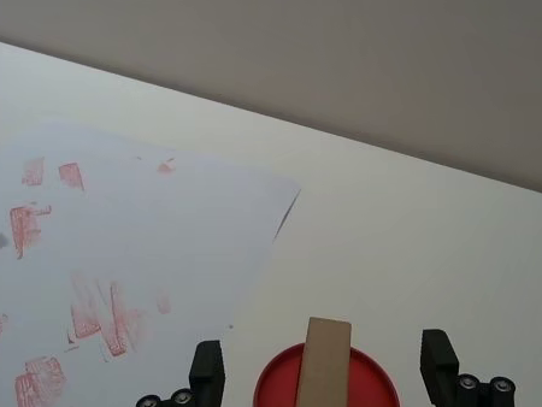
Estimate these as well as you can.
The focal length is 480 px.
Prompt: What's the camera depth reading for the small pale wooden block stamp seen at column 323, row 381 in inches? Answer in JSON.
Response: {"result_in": 6.8}

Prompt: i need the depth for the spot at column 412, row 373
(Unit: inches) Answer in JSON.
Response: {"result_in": 8.9}

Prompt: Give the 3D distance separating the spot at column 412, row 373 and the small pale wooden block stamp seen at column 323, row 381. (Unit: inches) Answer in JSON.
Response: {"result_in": 2.9}

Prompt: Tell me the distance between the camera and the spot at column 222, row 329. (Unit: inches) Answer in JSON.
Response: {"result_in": 9.5}

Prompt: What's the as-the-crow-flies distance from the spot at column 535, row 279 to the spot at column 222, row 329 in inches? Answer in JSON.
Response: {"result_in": 7.5}

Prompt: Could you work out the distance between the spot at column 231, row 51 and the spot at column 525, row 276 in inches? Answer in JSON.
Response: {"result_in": 11.0}

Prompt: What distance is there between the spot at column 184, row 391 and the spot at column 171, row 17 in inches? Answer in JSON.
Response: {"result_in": 13.1}

